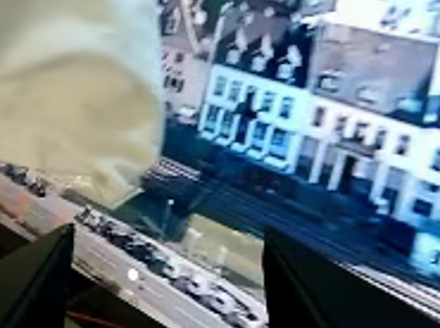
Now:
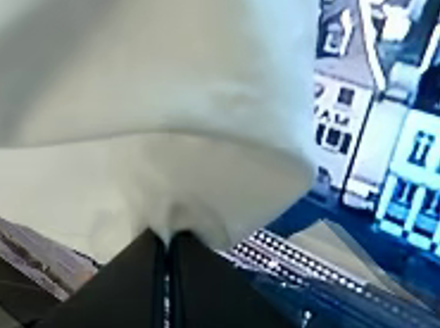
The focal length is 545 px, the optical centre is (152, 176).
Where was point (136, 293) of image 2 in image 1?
on the gripper
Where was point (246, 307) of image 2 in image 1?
on the gripper
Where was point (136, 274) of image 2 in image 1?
on the gripper
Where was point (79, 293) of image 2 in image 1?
on the gripper
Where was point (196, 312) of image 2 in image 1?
on the gripper
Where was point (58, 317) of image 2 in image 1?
on the gripper
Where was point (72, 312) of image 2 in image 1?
on the gripper
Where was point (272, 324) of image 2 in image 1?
on the gripper
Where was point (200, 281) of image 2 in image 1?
on the gripper
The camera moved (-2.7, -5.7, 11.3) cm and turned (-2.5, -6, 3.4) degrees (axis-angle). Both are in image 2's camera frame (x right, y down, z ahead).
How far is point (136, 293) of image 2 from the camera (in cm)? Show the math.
In image 1: it moves with the camera, so can't triangulate
Estimated depth ~ 11.8 cm
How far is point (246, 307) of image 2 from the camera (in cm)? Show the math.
In image 1: it moves with the camera, so can't triangulate
Estimated depth ~ 11.1 cm
